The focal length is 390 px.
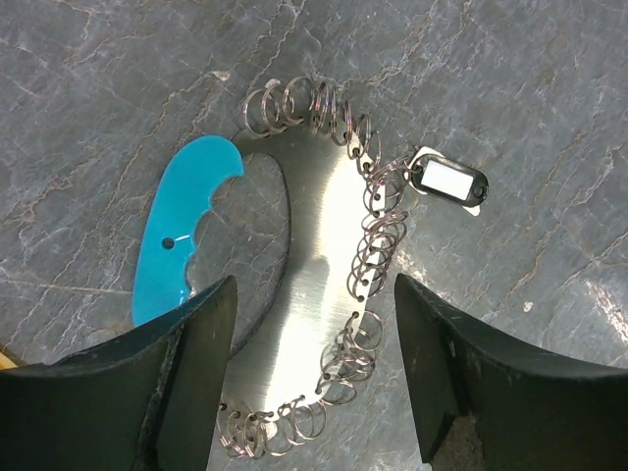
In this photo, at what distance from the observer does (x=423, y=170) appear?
0.709 ft

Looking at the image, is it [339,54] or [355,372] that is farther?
[355,372]

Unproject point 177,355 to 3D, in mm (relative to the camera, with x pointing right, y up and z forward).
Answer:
(-32, -27, 87)

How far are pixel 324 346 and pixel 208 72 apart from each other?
0.158 metres

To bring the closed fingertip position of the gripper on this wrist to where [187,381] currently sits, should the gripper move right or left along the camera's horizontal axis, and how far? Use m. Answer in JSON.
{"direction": "left", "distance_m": 0.031}

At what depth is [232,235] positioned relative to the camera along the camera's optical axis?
0.202m

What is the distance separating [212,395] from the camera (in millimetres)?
116

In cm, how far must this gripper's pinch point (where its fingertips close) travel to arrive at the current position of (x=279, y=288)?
6.4

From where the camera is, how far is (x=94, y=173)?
0.186 meters

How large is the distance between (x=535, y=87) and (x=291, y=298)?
0.189 metres

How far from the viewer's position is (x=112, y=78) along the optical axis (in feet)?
0.602

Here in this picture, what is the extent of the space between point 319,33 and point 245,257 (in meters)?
0.123

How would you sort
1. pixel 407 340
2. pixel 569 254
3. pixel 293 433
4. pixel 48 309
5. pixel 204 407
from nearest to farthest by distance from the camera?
pixel 204 407
pixel 407 340
pixel 48 309
pixel 293 433
pixel 569 254

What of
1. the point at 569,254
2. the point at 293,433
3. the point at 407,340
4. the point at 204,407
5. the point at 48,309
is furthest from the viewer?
the point at 569,254

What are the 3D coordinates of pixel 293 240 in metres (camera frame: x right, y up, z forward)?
(-0.014, -0.002, 0.208)

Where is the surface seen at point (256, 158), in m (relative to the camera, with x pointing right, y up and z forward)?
(-0.033, 0.041, 0.200)

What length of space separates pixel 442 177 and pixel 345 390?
0.440 feet

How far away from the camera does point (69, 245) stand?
18.7cm

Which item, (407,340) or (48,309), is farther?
(48,309)

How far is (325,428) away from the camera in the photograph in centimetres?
22.3

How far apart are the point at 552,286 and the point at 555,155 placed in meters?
0.082

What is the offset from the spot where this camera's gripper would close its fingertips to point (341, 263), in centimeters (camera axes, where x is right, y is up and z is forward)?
(1.4, 0.4, 6.5)

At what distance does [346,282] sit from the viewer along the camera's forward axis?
216mm

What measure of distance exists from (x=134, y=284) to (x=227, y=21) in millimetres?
140

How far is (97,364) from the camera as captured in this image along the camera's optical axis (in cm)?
6.6

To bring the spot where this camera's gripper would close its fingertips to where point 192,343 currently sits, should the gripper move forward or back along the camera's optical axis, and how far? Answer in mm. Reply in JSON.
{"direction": "back", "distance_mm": 52}
